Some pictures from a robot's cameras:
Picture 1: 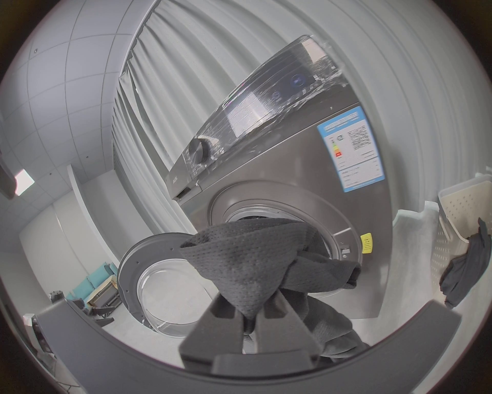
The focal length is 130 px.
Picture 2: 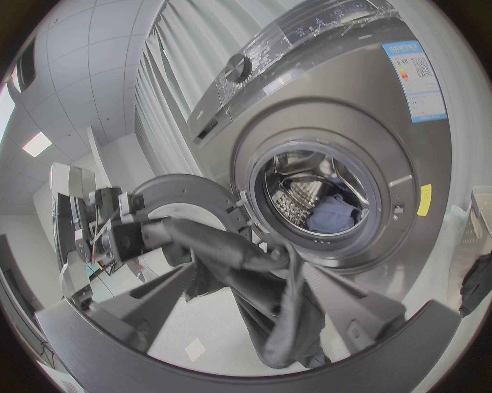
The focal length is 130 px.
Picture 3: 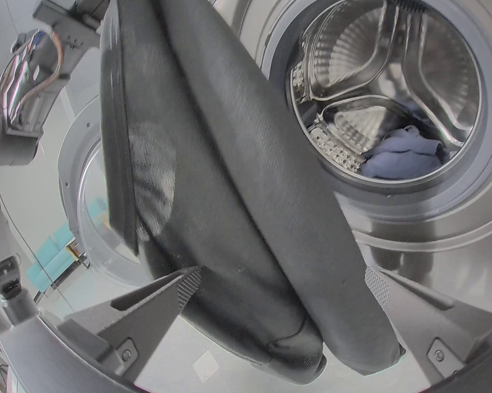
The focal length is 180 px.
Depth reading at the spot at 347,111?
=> 0.426 m
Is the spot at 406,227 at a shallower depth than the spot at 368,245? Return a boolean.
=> true
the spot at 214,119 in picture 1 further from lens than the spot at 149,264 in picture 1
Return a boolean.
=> false
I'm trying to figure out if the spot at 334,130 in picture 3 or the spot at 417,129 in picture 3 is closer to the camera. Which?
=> the spot at 417,129 in picture 3
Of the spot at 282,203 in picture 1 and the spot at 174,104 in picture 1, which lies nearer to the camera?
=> the spot at 282,203 in picture 1
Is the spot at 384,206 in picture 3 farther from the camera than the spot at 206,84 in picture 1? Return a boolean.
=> false
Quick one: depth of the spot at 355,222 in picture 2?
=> 0.369 m
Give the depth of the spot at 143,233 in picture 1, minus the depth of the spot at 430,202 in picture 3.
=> 3.065 m
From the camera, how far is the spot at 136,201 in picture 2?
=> 0.161 m
